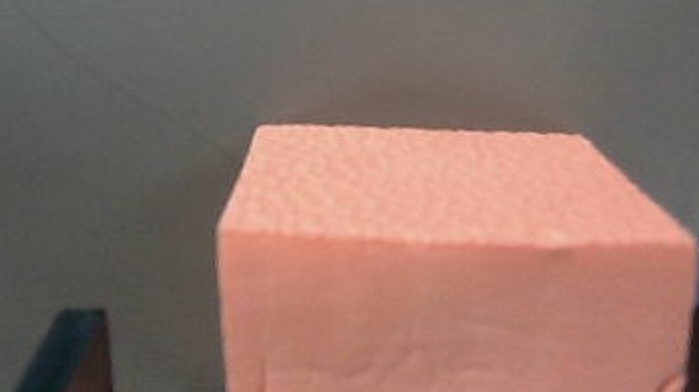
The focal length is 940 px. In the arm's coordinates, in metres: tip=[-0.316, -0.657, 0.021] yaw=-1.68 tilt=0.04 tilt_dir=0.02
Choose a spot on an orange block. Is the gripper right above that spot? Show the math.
Orange block: pixel (454, 308)
Where the gripper would land: (389, 333)
Error right in the picture: about 0.006 m
Error up in the picture: about 0.020 m
Picture right, in the arm's axes = (cos(yaw), sin(yaw)) = (cos(-1.68), sin(-1.68)) = (-0.109, -0.994)
Picture up, in the arm's axes = (-sin(yaw), cos(yaw)) = (0.994, -0.109)
Move = error right * picture right + error up * picture up = 0.006 * (-0.109, -0.994) + 0.020 * (0.994, -0.109) = (0.019, -0.008) m
Target = tip + move = (-0.316, -0.657) + (0.019, -0.008) = (-0.297, -0.665) m
Length of the move = sqrt(0.019^2 + (-0.008)^2) = 0.021 m
Lined up (within 0.02 m)? 0.021 >= 0.02, so no
